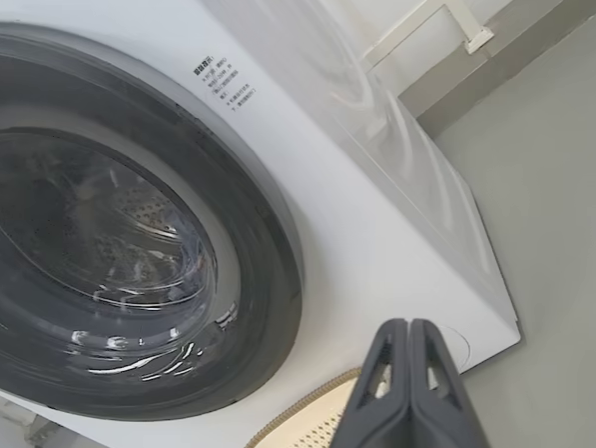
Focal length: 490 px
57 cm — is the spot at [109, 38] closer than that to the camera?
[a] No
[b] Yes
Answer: [b] Yes
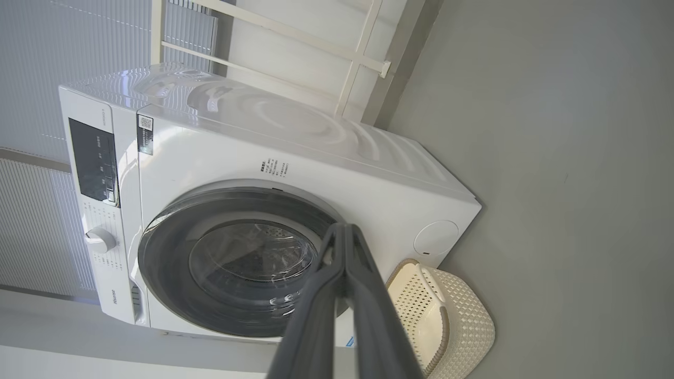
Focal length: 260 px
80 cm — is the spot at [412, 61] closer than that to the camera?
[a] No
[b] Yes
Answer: [a] No
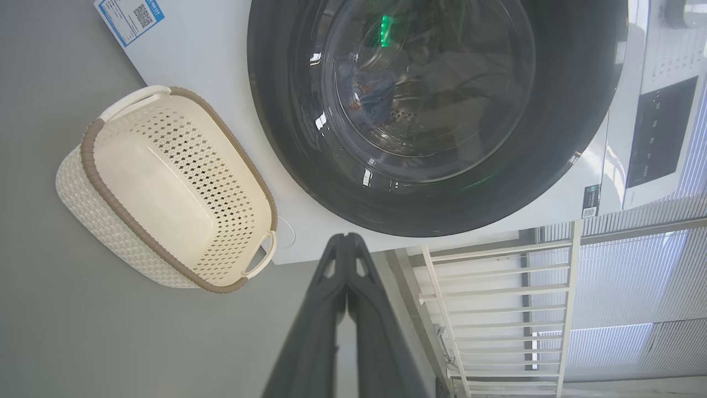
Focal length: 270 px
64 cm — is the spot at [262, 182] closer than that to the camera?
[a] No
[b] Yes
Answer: [b] Yes
